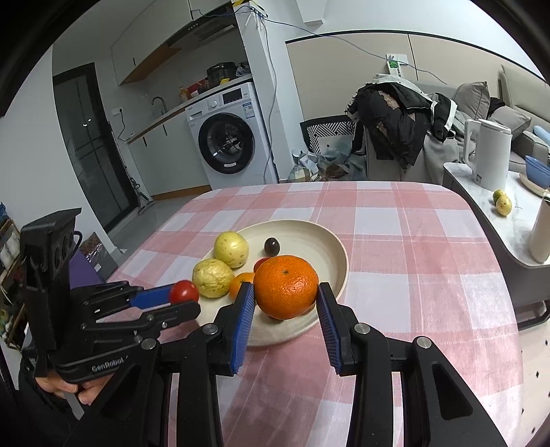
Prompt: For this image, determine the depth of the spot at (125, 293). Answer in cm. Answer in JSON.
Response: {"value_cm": 13.2}

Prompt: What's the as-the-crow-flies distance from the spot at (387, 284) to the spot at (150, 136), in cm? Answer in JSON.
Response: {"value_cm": 264.9}

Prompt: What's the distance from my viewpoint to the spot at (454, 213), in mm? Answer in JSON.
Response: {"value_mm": 278}

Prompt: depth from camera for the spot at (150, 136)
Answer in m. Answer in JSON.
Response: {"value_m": 1.871}

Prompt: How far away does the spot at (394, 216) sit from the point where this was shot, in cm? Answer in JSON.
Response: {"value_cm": 31.2}

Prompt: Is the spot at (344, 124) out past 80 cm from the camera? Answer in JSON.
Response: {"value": true}

